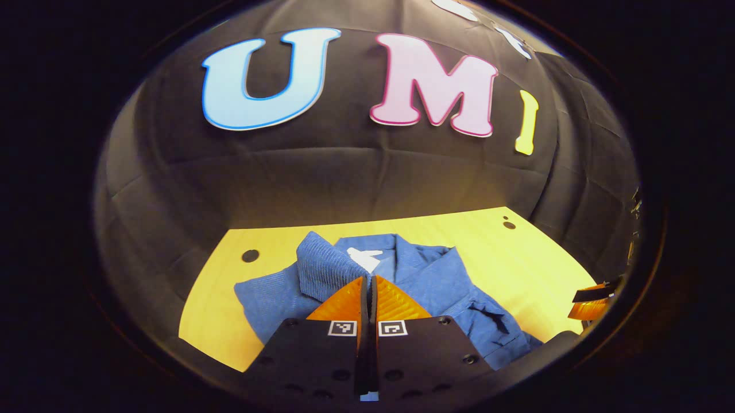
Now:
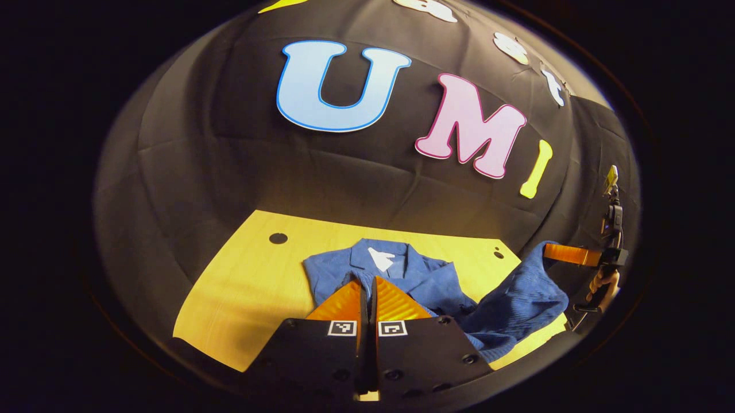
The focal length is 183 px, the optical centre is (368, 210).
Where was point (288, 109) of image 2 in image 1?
[217, 117]
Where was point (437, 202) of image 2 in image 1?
[421, 178]
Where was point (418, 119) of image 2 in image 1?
[366, 87]
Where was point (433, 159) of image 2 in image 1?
[399, 127]
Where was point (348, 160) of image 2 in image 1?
[297, 152]
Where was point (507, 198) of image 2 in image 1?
[502, 158]
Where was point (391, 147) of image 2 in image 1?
[343, 125]
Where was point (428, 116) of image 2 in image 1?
[377, 82]
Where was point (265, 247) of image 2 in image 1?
[239, 266]
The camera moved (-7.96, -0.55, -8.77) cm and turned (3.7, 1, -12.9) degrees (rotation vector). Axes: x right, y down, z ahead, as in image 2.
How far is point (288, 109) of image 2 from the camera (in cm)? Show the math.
In image 1: (217, 117)
Lens distortion: too large to triangulate
Estimated depth ≈ 35.5 cm
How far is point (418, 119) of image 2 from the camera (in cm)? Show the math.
In image 1: (366, 87)
Lens distortion: too large to triangulate
Estimated depth ≈ 42.0 cm
